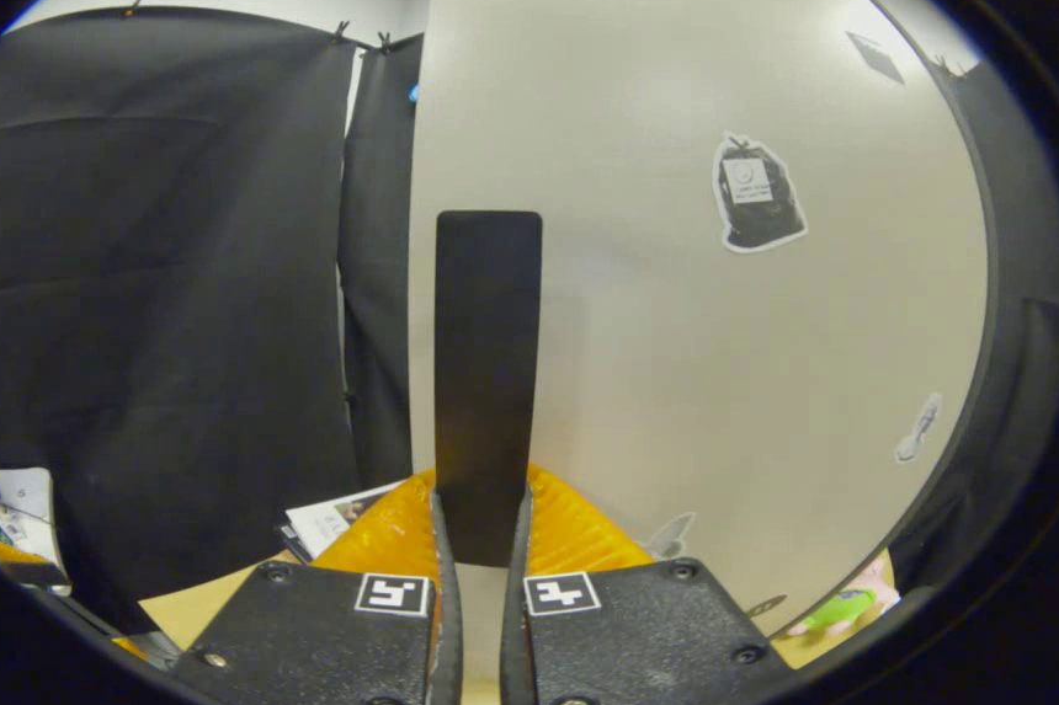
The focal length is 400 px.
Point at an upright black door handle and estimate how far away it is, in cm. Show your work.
Location: (485, 357)
Edge pixels: (433, 386), (534, 389)
Size in pixels = √((534 - 433)² + (389 - 386)²) = 101 px
Physical size ≈ 3.0 cm
Depth = focal length × physical size / size in pixels = 400 × 3.0 / 101 = 11.9 cm
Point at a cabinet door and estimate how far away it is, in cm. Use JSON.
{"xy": [671, 234], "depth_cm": 13.2}
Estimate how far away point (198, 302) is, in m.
0.582
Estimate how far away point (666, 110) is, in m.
0.127
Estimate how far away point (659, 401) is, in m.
0.136
